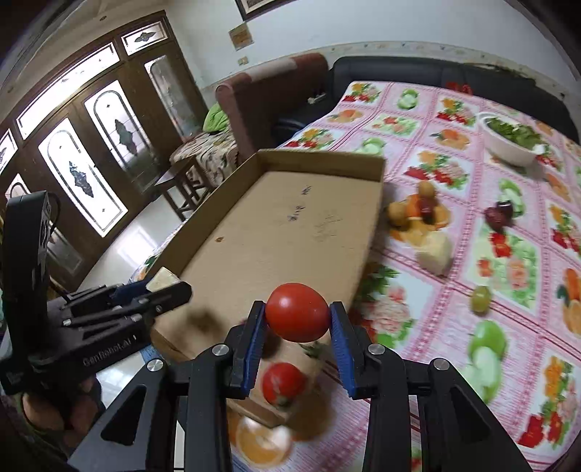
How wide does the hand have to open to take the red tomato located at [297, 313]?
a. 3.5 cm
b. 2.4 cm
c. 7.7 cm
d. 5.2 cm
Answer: a
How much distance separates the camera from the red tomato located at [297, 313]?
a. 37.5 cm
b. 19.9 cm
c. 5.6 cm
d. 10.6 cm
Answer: d
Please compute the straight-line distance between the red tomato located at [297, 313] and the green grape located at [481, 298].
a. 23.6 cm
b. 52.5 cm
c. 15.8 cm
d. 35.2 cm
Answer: c
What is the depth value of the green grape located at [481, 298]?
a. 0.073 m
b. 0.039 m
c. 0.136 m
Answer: c
